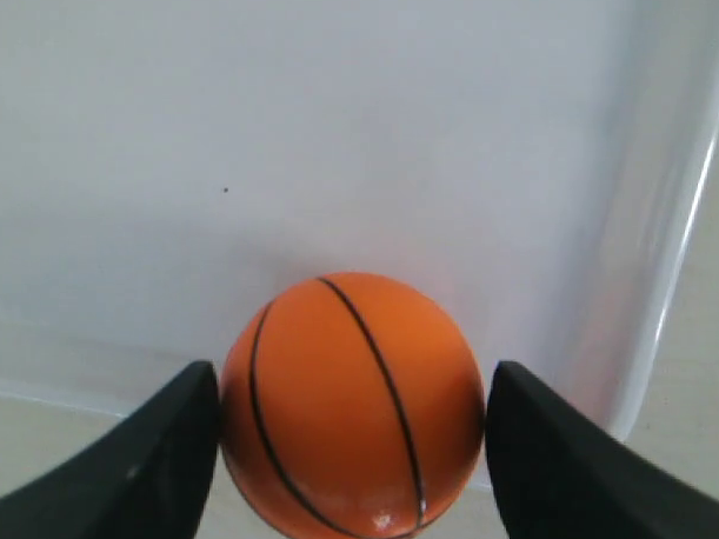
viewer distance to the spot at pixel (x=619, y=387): 0.153 m.
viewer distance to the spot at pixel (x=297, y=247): 0.157 m.
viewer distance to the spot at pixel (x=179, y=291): 0.163 m.
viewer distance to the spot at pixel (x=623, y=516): 0.068 m.
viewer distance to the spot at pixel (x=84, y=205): 0.160 m.
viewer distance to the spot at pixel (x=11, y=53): 0.152 m.
